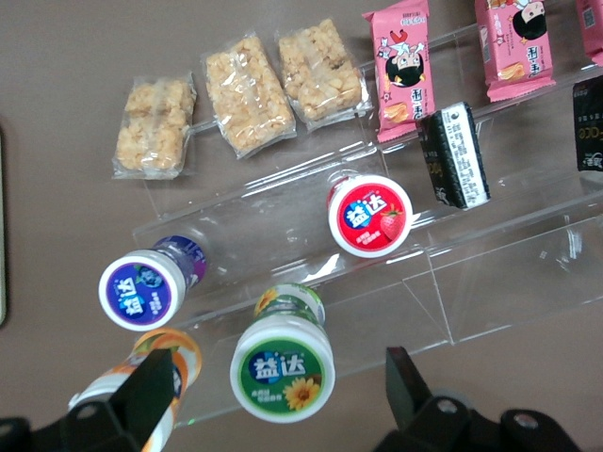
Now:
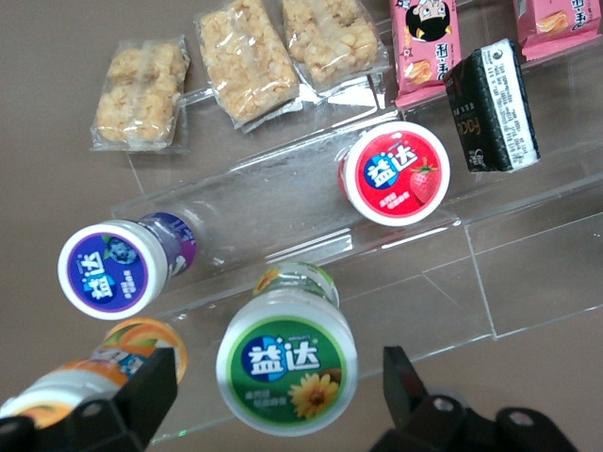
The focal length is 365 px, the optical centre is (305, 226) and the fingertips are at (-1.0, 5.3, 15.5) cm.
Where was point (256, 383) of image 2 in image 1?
[260, 385]
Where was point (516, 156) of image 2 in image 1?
[470, 197]
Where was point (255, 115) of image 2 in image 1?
[255, 146]
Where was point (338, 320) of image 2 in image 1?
[320, 339]
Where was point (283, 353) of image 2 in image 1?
[279, 363]
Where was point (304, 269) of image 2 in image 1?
[296, 291]
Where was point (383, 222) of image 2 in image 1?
[359, 255]
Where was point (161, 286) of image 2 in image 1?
[181, 303]
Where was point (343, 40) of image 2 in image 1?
[332, 83]
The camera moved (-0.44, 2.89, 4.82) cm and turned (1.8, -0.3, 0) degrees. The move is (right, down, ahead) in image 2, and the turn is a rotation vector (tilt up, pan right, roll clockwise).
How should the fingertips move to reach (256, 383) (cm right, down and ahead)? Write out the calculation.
Match in image 1: (260, 385)
Lens distortion: small
Without the rotation = (260, 385) rotated by (-1.8, 0.3, 0) degrees = (261, 399)
Shift in y = 399 - 383 = 16 px
Pixels from centre = 399 - 226 = 173 px
Depth = (focal length * move down - pixels from centre * move ahead) / shift = (365 * 2.89 - 173 * 4.82) / 16 = (1054.85 - 833.86) / 16 = 220.99 / 16 = 13.8 cm
Right of the camera = (x - centre x) * depth / focal length = (256 - 305) * 13.8 / 365 = -1.9 cm
Down from the camera = (y - centre y) * depth / focal length = (383 - 226) * 13.8 / 365 = 5.9 cm
From the fingertips = (right, down, depth) - fingertips = (-1.9, 5.9, 13.8) - (-1.0, 5.3, 15.5) = (-0.9, 0.6, -1.7) cm
Between the fingers? yes
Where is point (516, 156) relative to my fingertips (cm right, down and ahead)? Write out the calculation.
Match in image 1: (470, 197)
Lens distortion: small
Without the rotation = (470, 197) rotated by (-1.8, 0.3, 0) degrees = (472, 208)
Shift in y = 208 - 156 = 52 px
Pixels from centre = 208 - 226 = -18 px
Depth = (focal length * move down - pixels from centre * move ahead) / shift = (365 * 2.89 - (-18) * 4.82) / 52 = (1054.85 - (-86.76)) / 52 = 1141.61 / 52 = 22.0 cm
Right of the camera = (x - centre x) * depth / focal length = (516 - 305) * 22.0 / 365 = 12.7 cm
Down from the camera = (y - centre y) * depth / focal length = (156 - 226) * 22.0 / 365 = -4.2 cm
From the fingertips = (right, down, depth) - fingertips = (12.7, -4.2, 22.0) - (-1.0, 5.3, 15.5) = (13.7, -9.5, 6.5) cm
Between the fingers? no
